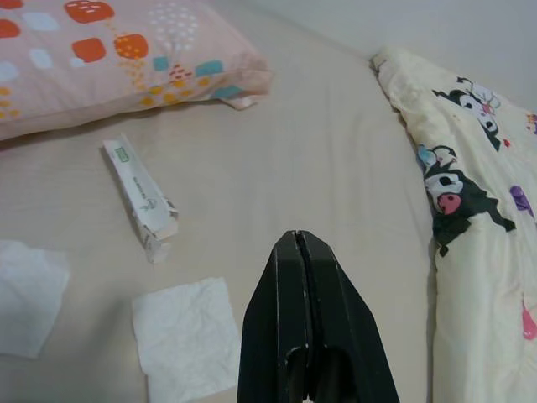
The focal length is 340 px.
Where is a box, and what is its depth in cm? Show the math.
Position in the image: (138, 196)
Endpoints: (126, 203), (159, 189)
Size in pixels = √((159 − 126)² + (203 − 189)²) = 36 px
True size ≈ 3.7 cm
Depth = focal length × true size / size in pixels = 340 × 3.7 / 36 = 34.9 cm
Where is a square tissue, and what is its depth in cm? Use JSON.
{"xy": [186, 338], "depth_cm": 32.2}
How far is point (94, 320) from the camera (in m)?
0.31
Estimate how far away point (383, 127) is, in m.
0.69
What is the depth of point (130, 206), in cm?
35.3
